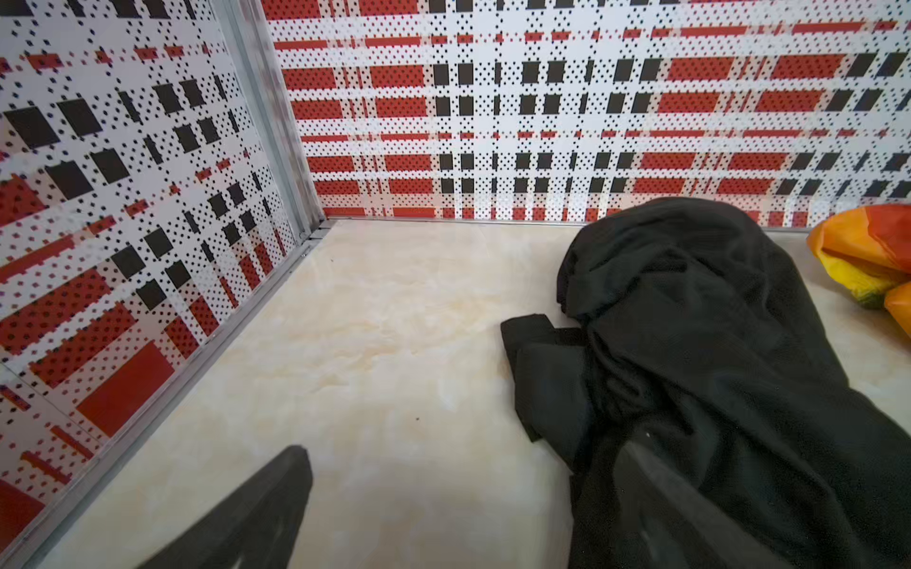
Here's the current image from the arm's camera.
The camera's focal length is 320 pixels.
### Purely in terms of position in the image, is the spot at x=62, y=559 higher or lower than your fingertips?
Lower.

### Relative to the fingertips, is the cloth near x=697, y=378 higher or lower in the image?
Higher.

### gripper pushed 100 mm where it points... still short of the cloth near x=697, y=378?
No.

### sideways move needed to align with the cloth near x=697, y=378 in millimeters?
109 right

